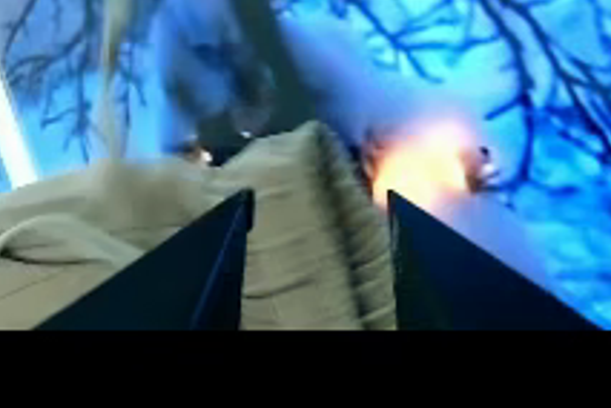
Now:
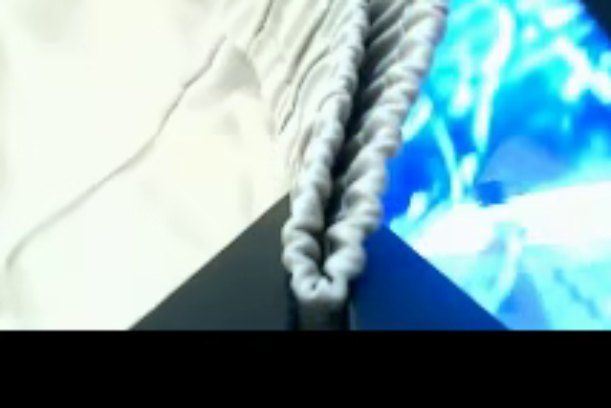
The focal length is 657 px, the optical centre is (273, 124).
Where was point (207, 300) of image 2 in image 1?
on the gripper
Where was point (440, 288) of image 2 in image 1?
on the gripper
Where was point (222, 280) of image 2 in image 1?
on the gripper
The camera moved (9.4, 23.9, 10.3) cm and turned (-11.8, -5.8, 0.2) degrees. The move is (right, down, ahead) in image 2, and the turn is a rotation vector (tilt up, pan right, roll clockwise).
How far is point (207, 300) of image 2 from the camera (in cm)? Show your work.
In image 1: it moves with the camera, so can't triangulate
Depth by eye ≈ 11.1 cm
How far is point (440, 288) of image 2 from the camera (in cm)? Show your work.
In image 1: it moves with the camera, so can't triangulate
Depth by eye ≈ 11.6 cm
